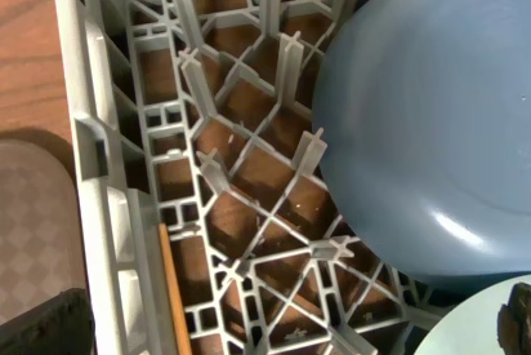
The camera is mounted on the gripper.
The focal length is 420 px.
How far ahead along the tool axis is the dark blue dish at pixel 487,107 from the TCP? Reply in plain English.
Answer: The dark blue dish at pixel 487,107 is 12.5 cm ahead.
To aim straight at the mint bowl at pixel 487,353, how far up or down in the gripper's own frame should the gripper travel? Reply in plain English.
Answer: I'd say 7.7 cm down.
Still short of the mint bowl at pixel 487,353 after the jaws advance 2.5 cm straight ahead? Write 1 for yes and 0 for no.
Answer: 1
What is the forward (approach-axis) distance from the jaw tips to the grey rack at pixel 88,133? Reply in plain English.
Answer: 11.4 cm or so.
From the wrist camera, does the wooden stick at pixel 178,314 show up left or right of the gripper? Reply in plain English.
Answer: Left.
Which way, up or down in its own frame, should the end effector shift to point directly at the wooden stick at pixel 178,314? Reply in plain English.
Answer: In the tool frame, the vertical direction toward the wooden stick at pixel 178,314 is down.
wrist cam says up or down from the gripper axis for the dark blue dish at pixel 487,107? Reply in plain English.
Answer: Up.
